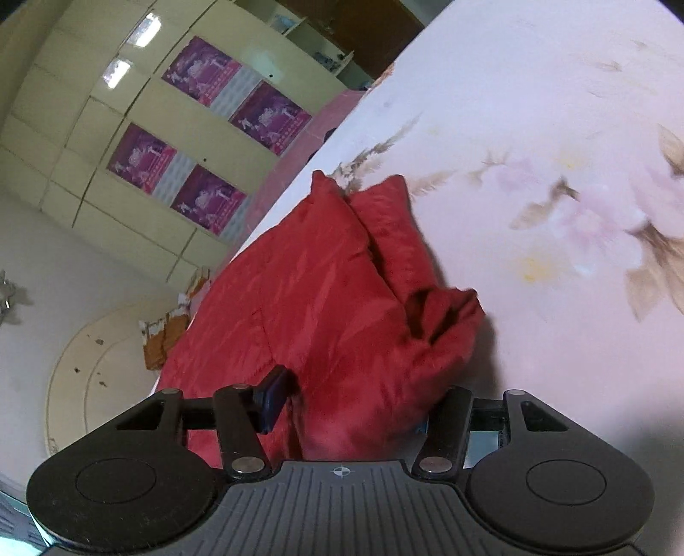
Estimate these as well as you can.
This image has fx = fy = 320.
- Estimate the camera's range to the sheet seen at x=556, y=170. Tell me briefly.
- Around 0.125 meters.
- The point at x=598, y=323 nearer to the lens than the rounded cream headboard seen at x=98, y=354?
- Yes.
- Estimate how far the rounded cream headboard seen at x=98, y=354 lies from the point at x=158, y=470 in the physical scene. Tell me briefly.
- Just about 1.818 meters.
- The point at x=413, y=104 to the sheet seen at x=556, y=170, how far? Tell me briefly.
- About 0.194 meters, straight-line.
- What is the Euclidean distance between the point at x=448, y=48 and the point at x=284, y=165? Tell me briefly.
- That's roughly 1.492 meters.
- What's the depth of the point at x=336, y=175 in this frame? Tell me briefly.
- Around 0.319 meters.
